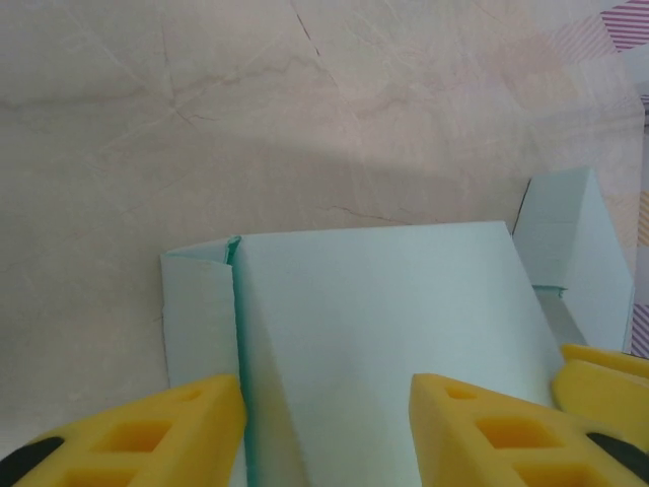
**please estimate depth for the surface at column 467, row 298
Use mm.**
148 mm.

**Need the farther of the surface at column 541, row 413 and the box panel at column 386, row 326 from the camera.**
It's the box panel at column 386, row 326.

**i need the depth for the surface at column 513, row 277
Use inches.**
It's about 6.8 in away.

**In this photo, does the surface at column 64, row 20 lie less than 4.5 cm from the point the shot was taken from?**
No.

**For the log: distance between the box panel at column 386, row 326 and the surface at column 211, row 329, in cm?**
That's roughly 5.1 cm.

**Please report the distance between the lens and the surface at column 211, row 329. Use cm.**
Around 9.8 cm.

